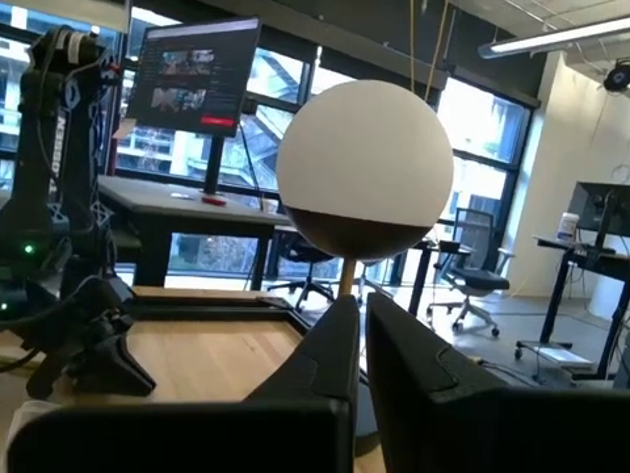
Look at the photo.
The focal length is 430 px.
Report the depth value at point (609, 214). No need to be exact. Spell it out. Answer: Two hundred ninety-nine centimetres.
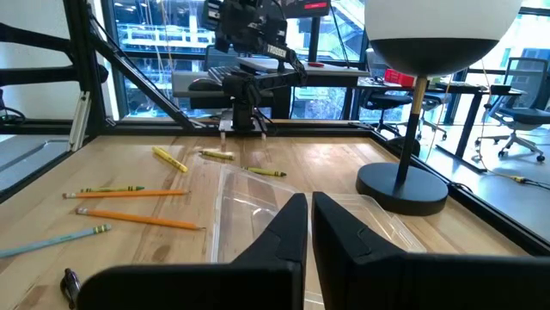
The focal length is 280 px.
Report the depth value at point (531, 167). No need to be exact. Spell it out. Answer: Three hundred one centimetres.
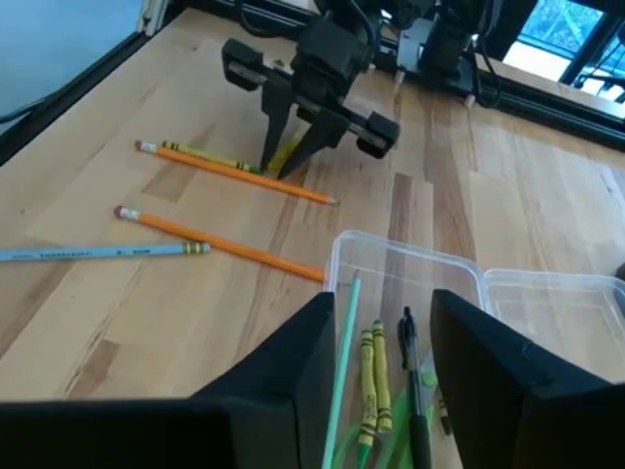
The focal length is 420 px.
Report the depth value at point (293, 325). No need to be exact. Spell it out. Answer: Eight centimetres.
